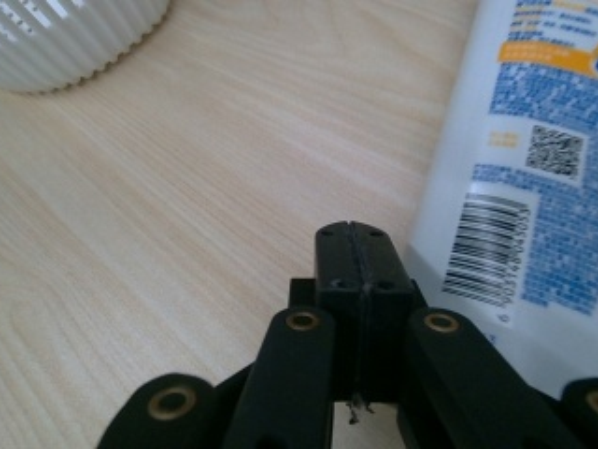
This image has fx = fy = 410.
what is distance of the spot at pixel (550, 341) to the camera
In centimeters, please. 9 cm
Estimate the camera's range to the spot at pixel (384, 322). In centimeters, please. 7 cm
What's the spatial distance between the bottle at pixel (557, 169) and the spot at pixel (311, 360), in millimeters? 79 mm
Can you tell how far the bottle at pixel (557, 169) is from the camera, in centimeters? 10 cm
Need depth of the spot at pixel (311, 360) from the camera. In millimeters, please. 61 mm
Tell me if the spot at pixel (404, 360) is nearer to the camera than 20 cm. Yes
